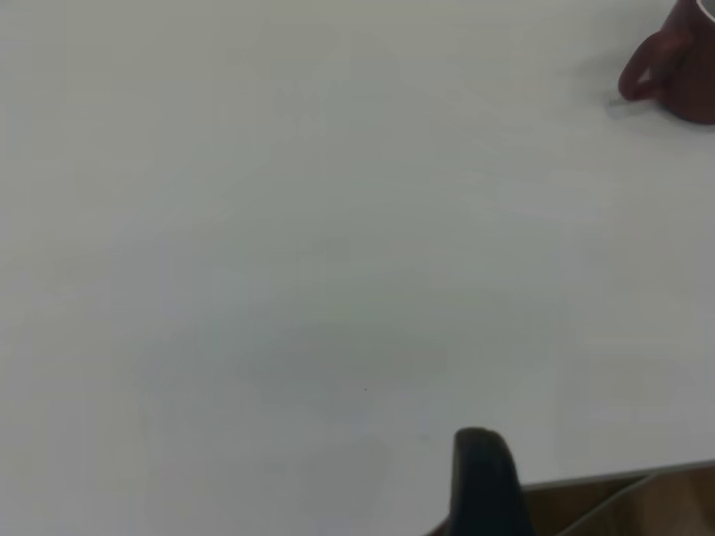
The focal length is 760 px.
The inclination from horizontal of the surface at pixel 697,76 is 85°.
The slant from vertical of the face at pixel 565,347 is 90°.
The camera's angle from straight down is 28°.
